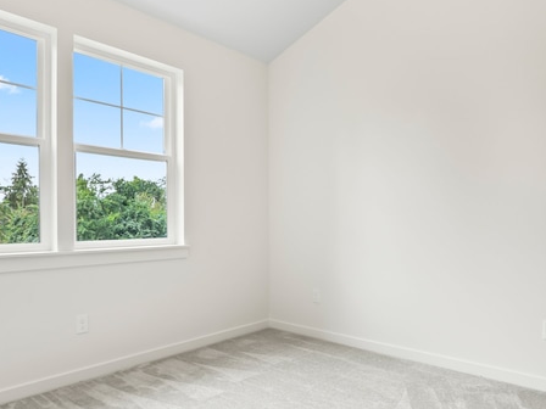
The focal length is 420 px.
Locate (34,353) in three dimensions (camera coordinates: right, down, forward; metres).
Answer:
(-1.47, 0.92, 2.60)

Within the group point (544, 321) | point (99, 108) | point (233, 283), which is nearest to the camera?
point (544, 321)

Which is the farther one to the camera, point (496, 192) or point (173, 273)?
point (173, 273)

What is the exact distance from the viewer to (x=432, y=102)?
10.3 feet

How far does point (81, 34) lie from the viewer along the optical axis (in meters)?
2.92

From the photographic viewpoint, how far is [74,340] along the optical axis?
2791 millimetres

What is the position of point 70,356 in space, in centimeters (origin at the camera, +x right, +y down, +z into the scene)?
(-133, 100, 276)

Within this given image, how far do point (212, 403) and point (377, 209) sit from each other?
1.92 metres

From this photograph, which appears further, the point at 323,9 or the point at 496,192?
the point at 323,9

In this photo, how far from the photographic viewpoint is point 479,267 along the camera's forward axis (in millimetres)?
2880

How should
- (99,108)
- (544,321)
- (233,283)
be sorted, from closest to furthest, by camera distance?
1. (544,321)
2. (99,108)
3. (233,283)

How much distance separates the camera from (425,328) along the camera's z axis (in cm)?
313

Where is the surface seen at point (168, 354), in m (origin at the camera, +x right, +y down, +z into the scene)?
(-0.82, 1.19, 3.30)

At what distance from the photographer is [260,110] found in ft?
13.7

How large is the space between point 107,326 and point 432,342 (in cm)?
237

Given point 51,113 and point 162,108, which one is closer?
point 51,113

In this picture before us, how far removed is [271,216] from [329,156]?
89cm

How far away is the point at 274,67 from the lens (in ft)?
13.8

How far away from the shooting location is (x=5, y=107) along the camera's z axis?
8.78 ft

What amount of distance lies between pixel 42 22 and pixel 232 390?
2.60 m

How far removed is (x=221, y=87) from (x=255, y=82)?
450 millimetres

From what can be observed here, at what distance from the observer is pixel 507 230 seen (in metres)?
2.77

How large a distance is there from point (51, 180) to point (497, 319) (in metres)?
3.11
